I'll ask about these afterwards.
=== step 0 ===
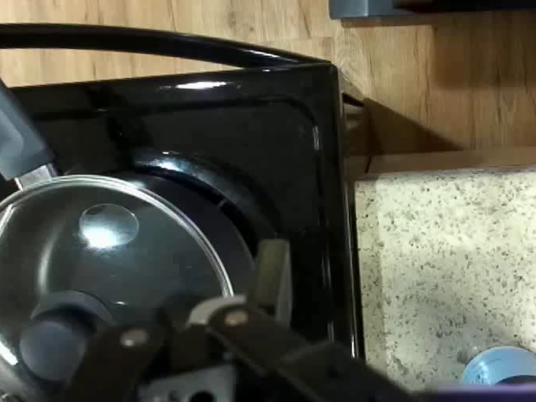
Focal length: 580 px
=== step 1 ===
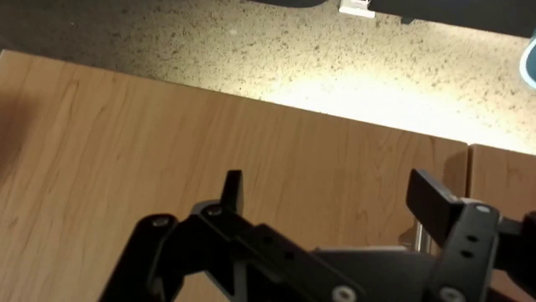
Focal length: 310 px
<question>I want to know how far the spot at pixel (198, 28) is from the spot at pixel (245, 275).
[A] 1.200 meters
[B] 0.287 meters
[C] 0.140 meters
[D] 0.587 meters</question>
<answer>[D]</answer>
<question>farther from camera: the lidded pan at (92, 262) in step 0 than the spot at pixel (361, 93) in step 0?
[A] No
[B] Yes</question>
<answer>[A]</answer>
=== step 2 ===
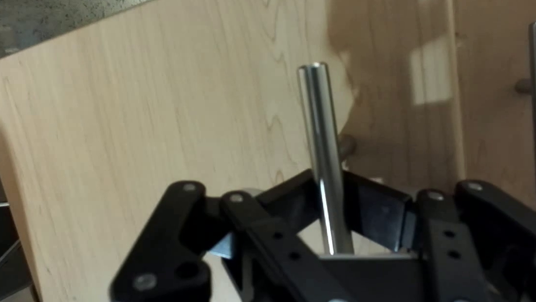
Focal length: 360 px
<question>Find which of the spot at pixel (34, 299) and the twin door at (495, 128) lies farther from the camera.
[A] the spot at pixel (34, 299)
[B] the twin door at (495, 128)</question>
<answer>[A]</answer>
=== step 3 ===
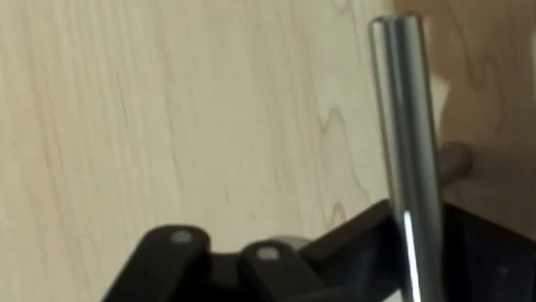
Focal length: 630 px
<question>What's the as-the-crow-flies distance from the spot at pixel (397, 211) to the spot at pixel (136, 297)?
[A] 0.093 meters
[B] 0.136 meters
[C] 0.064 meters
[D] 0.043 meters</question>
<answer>[C]</answer>
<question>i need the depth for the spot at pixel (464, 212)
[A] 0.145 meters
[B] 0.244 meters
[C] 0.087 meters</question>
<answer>[A]</answer>
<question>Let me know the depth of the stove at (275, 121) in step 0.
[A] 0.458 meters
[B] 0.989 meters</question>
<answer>[A]</answer>
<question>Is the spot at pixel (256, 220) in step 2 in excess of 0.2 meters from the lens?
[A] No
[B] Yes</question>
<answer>[A]</answer>
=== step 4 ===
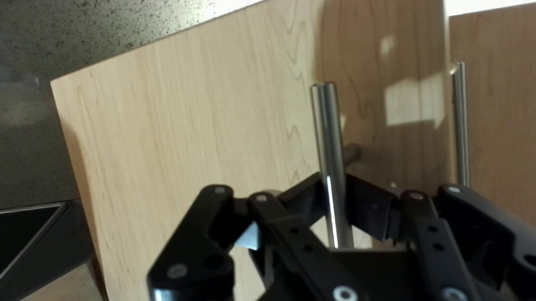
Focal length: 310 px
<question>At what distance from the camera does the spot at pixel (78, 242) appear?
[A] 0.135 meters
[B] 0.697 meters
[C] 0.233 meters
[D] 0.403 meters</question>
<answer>[B]</answer>
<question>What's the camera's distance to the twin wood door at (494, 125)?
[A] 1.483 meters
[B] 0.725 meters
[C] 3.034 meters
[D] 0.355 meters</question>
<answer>[D]</answer>
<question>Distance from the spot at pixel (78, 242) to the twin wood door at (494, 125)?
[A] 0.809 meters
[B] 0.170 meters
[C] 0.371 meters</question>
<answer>[A]</answer>
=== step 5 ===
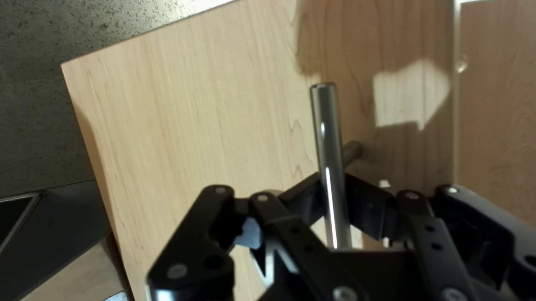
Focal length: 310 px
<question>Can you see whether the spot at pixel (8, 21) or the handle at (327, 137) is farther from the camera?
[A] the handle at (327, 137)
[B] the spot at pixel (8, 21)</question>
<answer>[B]</answer>
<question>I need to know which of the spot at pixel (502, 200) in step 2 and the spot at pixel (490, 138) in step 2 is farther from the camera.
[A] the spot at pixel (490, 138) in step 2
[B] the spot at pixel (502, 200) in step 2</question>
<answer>[A]</answer>
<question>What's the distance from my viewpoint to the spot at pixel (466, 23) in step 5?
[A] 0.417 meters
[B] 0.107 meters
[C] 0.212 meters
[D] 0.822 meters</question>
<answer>[A]</answer>
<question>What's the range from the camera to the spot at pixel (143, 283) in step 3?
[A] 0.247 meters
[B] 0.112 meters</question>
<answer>[B]</answer>
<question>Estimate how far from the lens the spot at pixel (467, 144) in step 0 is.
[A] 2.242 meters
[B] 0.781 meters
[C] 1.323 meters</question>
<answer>[C]</answer>
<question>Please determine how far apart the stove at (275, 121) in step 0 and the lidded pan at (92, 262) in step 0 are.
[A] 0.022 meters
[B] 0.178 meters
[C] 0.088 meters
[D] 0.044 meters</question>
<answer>[B]</answer>
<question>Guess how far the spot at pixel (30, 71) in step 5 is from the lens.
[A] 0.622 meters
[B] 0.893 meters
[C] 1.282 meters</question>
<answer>[A]</answer>
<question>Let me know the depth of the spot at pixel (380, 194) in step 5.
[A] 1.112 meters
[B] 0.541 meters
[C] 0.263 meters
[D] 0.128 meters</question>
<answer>[D]</answer>
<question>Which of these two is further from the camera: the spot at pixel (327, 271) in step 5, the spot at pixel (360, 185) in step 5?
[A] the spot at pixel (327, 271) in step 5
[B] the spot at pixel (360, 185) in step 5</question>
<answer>[B]</answer>
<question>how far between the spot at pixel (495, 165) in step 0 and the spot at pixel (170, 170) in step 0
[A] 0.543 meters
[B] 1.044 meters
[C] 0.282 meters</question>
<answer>[C]</answer>
